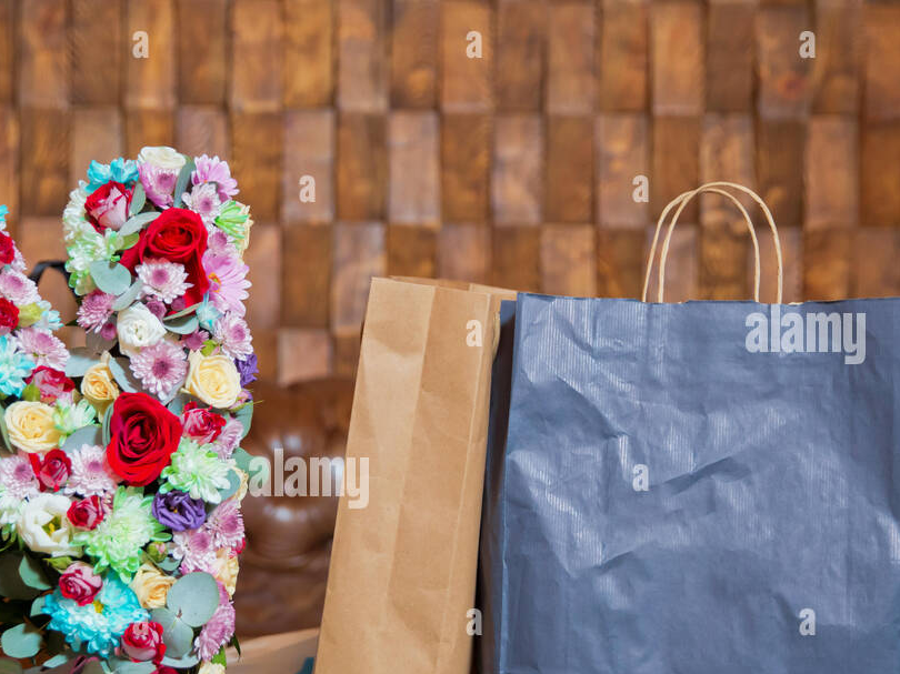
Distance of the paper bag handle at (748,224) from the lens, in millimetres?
1162 millimetres
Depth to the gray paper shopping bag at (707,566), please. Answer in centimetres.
108.9 centimetres
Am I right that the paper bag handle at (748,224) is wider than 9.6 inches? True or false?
false
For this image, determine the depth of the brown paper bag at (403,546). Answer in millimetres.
1159 millimetres
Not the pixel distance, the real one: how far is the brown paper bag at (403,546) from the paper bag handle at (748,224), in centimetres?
36.8 centimetres
